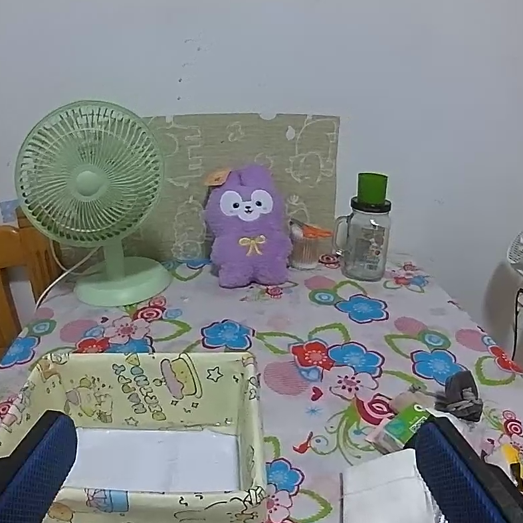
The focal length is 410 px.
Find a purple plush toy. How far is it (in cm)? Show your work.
Pixel: (246, 209)
Edge pixels: (211, 232), (284, 221)
Size in the image = sqrt((284 - 211)^2 + (232 - 221)^2) = 74 px
True size: about 12.9 cm
Depth = focal length * true size / size in the image = 410 * 12.9 / 74 = 71.5 cm
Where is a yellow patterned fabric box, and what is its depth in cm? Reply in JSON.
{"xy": [209, 389], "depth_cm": 36.2}
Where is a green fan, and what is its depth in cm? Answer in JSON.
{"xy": [91, 161], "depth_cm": 50.6}
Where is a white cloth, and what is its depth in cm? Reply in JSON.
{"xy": [390, 508], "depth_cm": 27.4}
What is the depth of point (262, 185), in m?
0.721
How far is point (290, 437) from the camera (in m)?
0.392
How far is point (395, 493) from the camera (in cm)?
28.4
